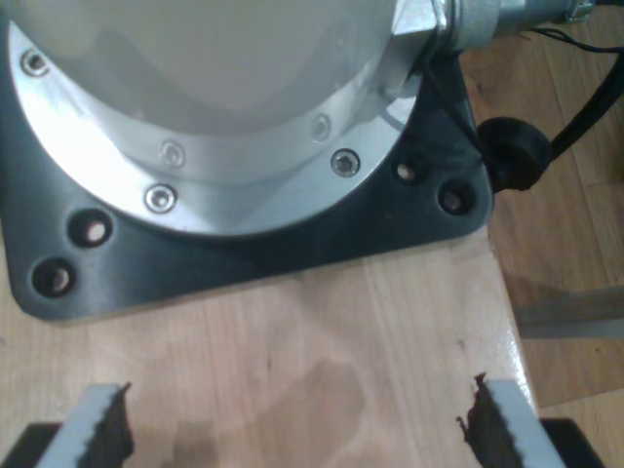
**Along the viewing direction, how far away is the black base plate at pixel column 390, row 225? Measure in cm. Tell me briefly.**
That's 18.4 cm.

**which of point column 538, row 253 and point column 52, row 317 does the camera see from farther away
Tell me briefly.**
Point column 538, row 253 is deeper.

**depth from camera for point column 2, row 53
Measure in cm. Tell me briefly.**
Close to 18.0 cm.

